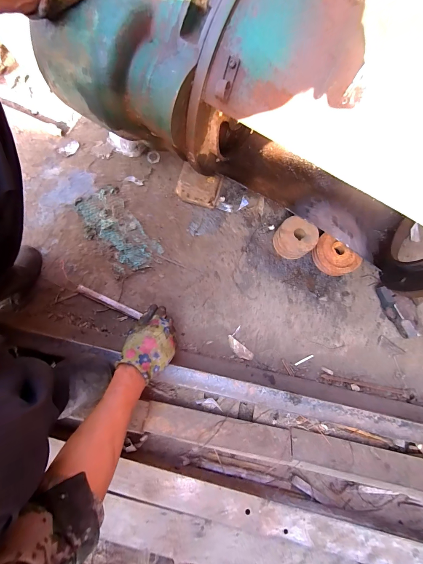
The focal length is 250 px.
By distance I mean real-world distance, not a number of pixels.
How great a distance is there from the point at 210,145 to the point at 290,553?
2.753 feet

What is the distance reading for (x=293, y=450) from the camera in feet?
1.767

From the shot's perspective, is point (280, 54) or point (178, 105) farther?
point (178, 105)

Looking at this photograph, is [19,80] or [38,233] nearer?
[38,233]

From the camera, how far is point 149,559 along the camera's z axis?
1.731 ft

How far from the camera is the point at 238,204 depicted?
2.207ft

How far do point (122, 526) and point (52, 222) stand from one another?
2.347 ft

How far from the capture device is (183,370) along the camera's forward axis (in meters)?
0.517

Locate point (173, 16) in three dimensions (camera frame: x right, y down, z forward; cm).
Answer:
(-5.6, -39.1, 34.9)

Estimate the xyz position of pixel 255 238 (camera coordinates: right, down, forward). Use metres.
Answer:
(0.117, -0.119, 0.655)

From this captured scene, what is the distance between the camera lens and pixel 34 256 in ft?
2.073

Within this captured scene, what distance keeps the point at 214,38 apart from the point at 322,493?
879 mm

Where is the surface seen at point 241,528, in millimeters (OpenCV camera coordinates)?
(59, 490, 507)

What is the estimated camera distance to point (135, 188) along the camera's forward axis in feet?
2.227

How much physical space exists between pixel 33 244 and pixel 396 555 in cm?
105.7

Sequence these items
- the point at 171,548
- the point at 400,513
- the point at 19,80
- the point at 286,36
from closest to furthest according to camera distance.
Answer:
the point at 286,36
the point at 171,548
the point at 400,513
the point at 19,80

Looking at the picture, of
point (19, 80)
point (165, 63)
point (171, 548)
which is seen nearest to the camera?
point (165, 63)

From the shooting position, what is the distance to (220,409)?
1.876ft

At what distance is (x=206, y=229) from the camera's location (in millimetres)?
667

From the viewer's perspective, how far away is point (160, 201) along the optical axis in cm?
67.1

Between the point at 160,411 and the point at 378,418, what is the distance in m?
0.458

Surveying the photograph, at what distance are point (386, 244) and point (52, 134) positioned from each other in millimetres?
963

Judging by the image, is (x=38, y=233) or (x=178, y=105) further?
(x=38, y=233)
